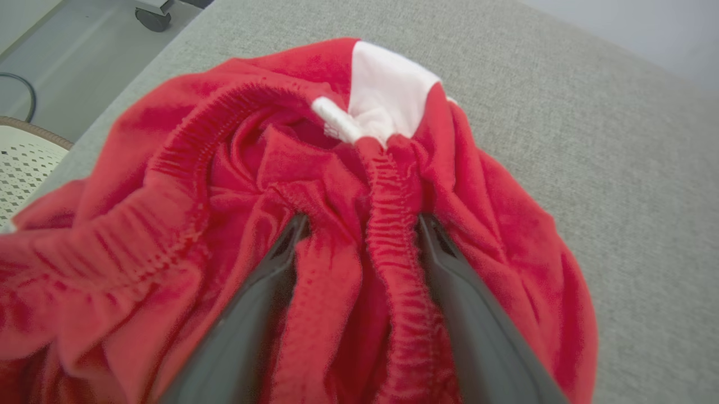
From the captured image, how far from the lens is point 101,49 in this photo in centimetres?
59.3

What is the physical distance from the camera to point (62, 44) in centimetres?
59.0

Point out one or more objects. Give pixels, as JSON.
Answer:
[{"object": "dark cable", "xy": [32, 95]}, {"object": "caster wheel", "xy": [150, 18]}, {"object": "cream perforated round panel", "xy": [24, 168]}]
